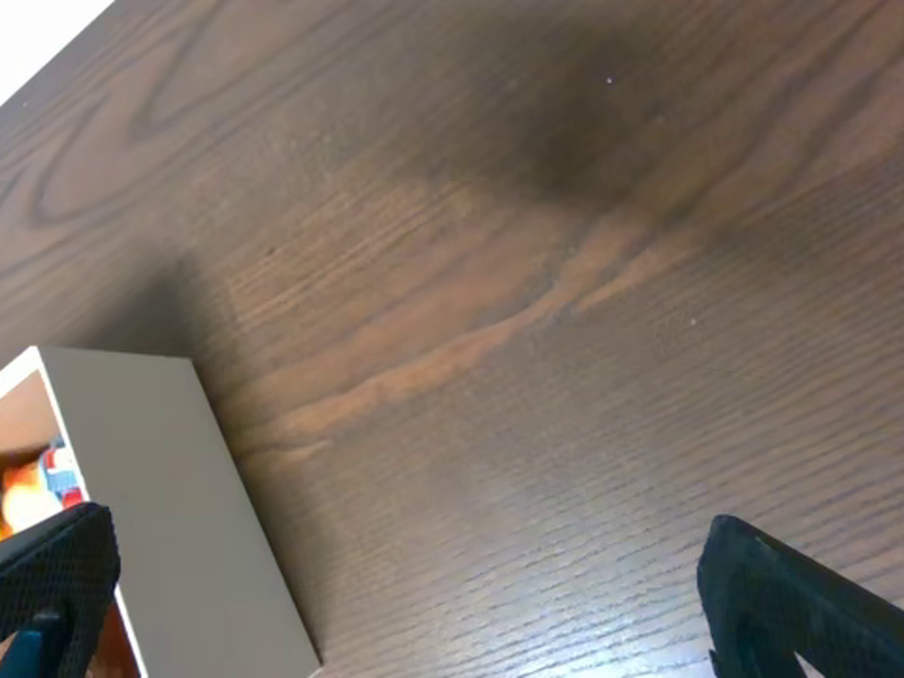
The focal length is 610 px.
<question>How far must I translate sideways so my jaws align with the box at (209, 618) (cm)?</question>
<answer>Left: 8.3 centimeters</answer>
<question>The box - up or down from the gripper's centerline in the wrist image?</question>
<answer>Down</answer>
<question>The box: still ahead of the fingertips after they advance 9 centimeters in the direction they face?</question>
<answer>Yep</answer>
